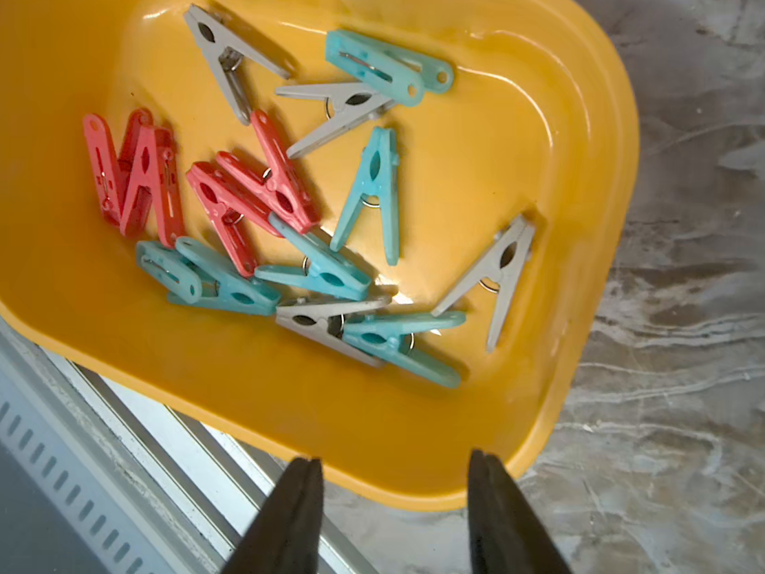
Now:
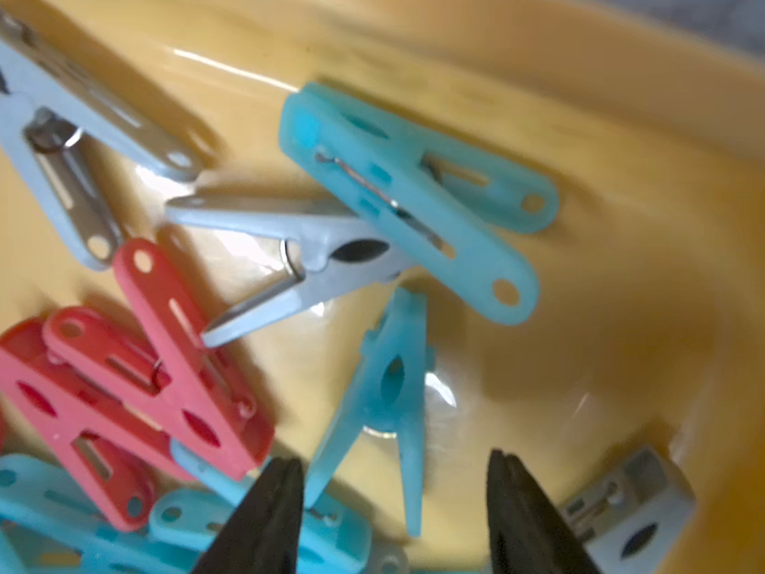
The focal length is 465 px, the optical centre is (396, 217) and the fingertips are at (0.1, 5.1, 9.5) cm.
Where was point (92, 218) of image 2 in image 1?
[240, 103]
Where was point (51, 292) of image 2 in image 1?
[216, 148]
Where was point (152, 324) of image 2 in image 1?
[265, 148]
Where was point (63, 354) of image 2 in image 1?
[224, 166]
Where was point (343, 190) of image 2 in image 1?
[351, 69]
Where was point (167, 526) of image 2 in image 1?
[263, 270]
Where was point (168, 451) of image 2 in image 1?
[268, 219]
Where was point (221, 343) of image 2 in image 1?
[295, 154]
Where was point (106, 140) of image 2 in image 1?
[254, 60]
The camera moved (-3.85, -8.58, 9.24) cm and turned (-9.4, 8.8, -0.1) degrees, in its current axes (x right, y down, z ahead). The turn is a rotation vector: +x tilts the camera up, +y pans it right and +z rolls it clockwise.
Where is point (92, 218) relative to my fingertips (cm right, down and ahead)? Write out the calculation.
Match in image 1: (240, 103)
Lens distortion: small, but non-square pixels can throw off triangulation
Estimated depth: about 10.1 cm
Right of the camera = (x - centre x) * depth / focal length = (92 - 396) * 10.1 / 465 = -6.6 cm
Down from the camera = (y - centre y) * depth / focal length = (218 - 217) * 10.1 / 465 = 0.0 cm
From the fingertips = (right, down, depth) - fingertips = (-6.6, 0.0, 10.1) - (0.1, 5.1, 9.5) = (-6.7, -5.1, 0.6) cm
Would closing now pinch that exact spot? no
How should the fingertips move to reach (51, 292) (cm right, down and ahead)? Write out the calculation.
Match in image 1: (216, 148)
Lens distortion: small
Corrected for the turn = (216, 148) rotated by (9.4, -8.8, 0.1) degrees = (118, 58)
Parallax in y = 58 - 292 = -234 px
Pixels from centre = 58 - 217 = -159 px
Depth = (focal length * move down - pixels from centre * move ahead) / parallax = (465 * (-8.58) - (-159) * 9.24) / (-234) = (-3989.7 - (-1469.16)) / (-234) = -2520.54 / (-234) = 10.8 cm
Right of the camera = (x - centre x) * depth / focal length = (51 - 396) * 10.8 / 465 = -8.0 cm
Down from the camera = (y - centre y) * depth / focal length = (292 - 217) * 10.8 / 465 = 1.7 cm
From the fingertips = (right, down, depth) - fingertips = (-8.0, 1.7, 10.8) - (0.1, 5.1, 9.5) = (-8.1, -3.4, 1.3) cm
Would closing now pinch that exact spot? no
